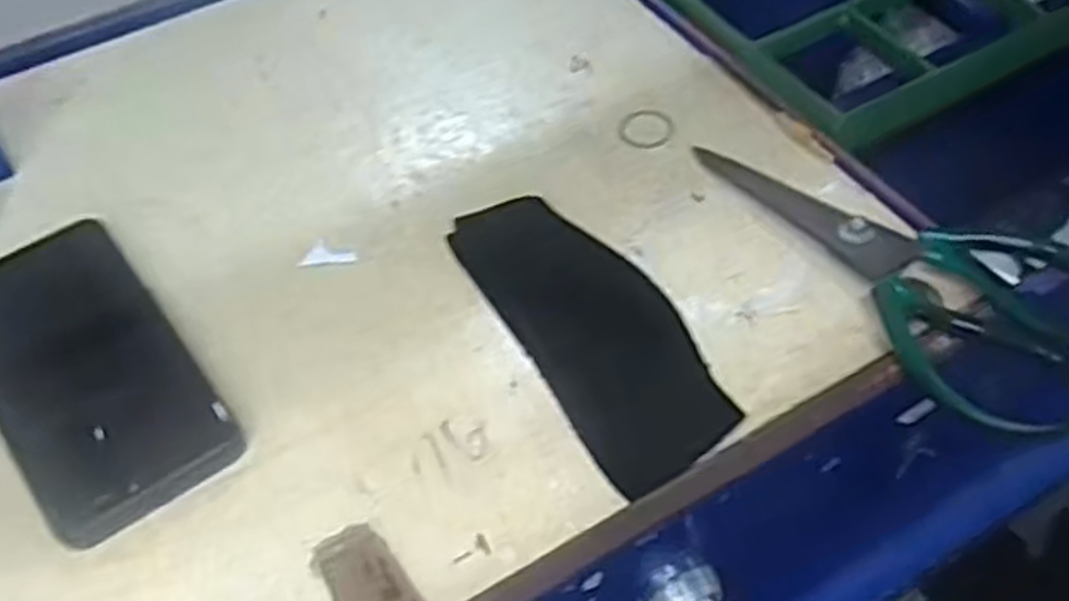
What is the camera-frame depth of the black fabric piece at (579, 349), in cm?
42.8
